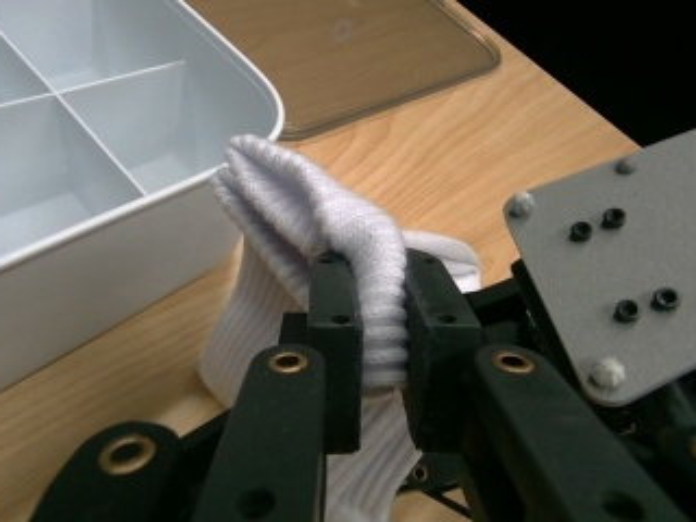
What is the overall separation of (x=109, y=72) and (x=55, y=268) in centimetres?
17.5

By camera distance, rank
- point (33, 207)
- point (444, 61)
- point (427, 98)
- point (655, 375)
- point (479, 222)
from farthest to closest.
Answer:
point (444, 61) → point (427, 98) → point (479, 222) → point (33, 207) → point (655, 375)

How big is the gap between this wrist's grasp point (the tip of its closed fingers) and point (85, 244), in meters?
0.079

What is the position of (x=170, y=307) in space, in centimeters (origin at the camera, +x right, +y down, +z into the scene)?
(-7.8, 2.1, 20.3)

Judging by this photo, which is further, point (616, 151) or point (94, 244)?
point (616, 151)

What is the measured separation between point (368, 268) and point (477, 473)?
42 millimetres

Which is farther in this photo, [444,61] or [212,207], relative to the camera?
[444,61]

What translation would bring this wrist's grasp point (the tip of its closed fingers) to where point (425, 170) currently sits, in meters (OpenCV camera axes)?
(0.047, -0.067, 0.207)

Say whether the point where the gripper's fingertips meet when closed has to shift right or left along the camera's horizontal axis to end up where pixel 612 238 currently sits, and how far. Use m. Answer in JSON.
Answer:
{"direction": "right", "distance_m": 0.054}

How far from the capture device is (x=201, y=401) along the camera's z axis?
0.609ft

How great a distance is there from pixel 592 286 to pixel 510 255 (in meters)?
0.203

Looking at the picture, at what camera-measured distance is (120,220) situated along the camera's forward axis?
5.10 inches

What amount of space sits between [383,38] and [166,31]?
0.239 meters

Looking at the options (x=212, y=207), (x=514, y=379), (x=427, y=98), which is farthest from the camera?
(x=427, y=98)

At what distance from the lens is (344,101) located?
331mm

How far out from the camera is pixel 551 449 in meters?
0.053

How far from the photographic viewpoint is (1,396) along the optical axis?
0.161 metres

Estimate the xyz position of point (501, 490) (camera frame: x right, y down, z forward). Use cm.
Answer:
(2.1, 3.2, 6.5)

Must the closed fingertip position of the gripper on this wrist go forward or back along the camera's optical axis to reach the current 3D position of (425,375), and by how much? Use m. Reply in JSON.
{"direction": "back", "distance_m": 0.036}

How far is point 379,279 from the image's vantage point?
0.308ft

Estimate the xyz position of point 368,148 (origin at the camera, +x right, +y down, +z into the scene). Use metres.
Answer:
(0.013, -0.074, 0.312)

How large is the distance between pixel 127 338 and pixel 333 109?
0.206 meters

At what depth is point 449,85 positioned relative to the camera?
1.290 ft

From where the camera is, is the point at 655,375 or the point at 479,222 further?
the point at 479,222

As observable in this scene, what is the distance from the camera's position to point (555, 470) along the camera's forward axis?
5.0 centimetres

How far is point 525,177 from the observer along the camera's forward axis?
358 mm

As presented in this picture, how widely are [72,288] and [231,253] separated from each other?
3.27 inches
